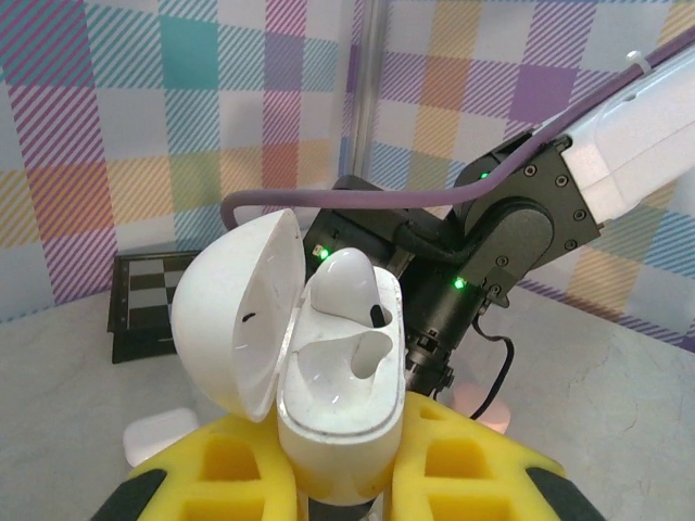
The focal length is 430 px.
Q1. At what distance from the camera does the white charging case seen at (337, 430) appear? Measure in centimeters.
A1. 5.9 cm

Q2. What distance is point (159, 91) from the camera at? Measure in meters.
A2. 0.566 m

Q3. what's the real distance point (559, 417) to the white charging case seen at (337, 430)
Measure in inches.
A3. 18.3 in

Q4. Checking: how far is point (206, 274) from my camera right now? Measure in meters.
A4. 0.066 m

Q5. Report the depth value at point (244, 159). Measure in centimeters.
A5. 71.4 cm

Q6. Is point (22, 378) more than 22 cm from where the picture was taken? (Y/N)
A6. Y

